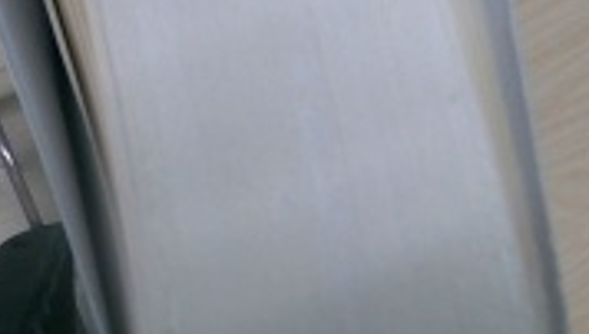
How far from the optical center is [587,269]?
13.99 inches

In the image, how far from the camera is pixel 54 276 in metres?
0.092

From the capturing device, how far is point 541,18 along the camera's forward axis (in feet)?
1.287

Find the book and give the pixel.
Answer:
(309, 170)

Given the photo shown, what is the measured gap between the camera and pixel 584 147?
37.6cm
